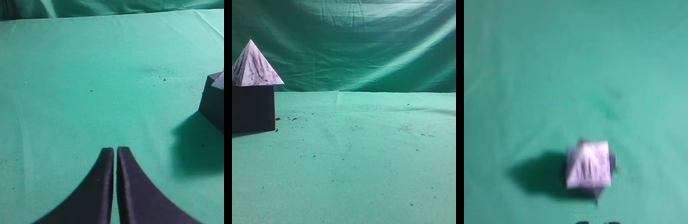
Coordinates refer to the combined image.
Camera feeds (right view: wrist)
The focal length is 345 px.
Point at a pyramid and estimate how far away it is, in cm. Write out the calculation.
Position in the image: (590, 163)
Edge pixels: (564, 168), (613, 170)
Span in pixels = sqrt((613 - 564)**2 + (170 - 168)**2) = 49 px
Actual span ~ 6.7 cm
Distance = focal length * actual span / span in pixels = 345 * 6.7 / 49 = 47.2 cm
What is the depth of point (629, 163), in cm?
54.5
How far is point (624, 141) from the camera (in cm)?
56.4
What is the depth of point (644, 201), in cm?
51.6
